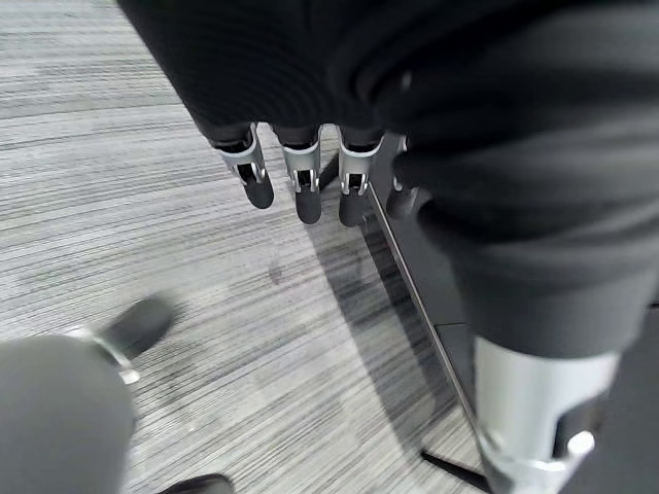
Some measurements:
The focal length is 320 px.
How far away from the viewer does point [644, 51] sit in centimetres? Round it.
4 cm
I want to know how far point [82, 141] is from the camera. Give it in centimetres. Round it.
53 cm
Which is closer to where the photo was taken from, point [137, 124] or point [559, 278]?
point [559, 278]
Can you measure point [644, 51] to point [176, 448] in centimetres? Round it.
63 cm
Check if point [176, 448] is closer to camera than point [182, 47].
no
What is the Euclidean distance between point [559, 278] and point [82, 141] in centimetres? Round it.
69 cm
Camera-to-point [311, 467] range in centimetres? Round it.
59 cm
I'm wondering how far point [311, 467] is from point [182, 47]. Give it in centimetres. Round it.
66 cm
